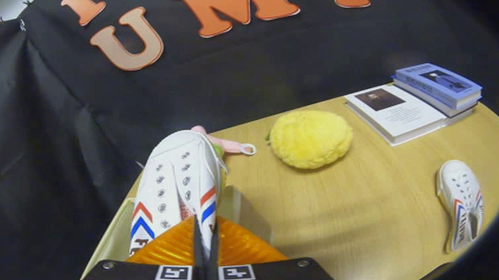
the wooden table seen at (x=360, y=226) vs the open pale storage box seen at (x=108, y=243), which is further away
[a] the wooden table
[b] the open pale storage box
a
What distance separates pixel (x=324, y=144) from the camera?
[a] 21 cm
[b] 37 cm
b
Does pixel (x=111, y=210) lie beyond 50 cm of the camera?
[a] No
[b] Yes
b
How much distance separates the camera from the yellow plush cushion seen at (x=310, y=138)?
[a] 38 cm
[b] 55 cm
a
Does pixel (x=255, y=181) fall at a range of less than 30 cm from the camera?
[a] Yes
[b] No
b
